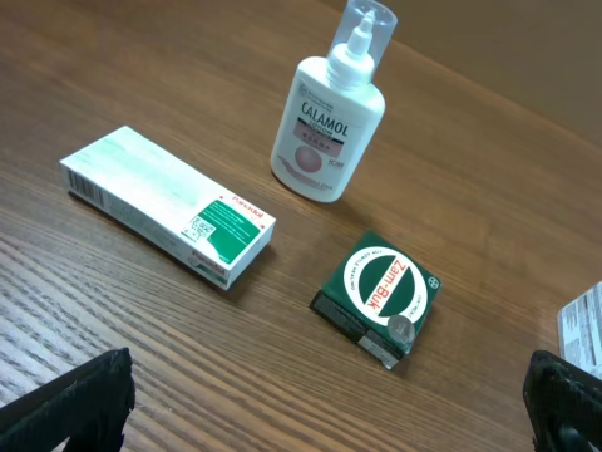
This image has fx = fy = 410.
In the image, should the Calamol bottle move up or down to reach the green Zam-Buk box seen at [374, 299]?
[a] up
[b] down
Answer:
[b] down
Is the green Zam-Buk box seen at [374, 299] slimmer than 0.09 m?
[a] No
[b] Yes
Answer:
[b] Yes
